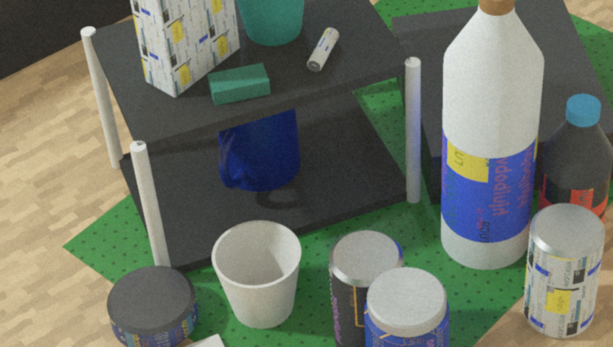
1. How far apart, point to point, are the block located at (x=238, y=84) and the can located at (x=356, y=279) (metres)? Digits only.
0.21
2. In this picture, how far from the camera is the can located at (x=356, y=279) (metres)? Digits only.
1.15
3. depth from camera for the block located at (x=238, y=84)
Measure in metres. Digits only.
1.22
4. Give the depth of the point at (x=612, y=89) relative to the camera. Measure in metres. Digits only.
1.48
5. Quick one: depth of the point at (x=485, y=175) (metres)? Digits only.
1.22
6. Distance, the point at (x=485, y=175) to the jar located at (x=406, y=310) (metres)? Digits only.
0.18
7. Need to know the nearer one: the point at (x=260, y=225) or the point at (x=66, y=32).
point at (x=260, y=225)
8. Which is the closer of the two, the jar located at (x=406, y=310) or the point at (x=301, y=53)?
jar located at (x=406, y=310)
